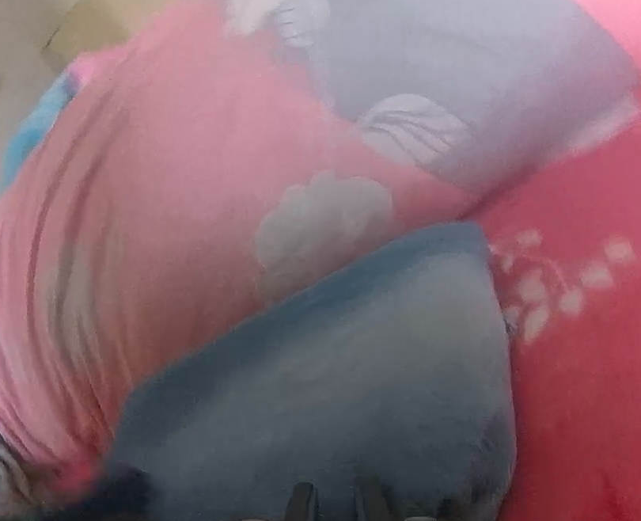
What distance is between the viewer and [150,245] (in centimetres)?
39.4

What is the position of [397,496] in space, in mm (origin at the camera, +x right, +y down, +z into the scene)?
(19, 58, 139)

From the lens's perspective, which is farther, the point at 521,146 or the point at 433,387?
the point at 521,146

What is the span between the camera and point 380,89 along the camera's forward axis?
32.9 cm

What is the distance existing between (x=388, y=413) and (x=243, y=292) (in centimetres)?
22.0

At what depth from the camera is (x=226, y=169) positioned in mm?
369

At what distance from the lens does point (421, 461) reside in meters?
0.153

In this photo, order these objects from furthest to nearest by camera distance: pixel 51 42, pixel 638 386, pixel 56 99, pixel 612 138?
pixel 51 42 → pixel 56 99 → pixel 612 138 → pixel 638 386

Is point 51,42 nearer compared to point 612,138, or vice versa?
point 612,138

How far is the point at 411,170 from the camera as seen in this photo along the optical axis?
338mm

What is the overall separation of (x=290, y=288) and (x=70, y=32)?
2.349m

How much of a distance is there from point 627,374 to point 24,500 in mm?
590

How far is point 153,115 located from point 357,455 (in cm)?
32.7

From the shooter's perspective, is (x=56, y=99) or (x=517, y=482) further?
(x=56, y=99)

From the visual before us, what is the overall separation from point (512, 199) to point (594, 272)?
0.135 metres

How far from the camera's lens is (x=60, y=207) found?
43.9 cm

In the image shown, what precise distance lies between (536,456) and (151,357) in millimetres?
319

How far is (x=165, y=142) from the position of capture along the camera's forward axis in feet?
1.298

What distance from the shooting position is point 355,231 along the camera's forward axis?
1.166ft

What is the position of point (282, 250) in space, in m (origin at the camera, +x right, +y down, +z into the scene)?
(-0.024, -0.006, 0.366)

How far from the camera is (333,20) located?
342mm

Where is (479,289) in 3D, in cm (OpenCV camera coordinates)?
(6.1, 1.0, 22.5)

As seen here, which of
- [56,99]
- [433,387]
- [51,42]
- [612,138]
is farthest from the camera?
[51,42]
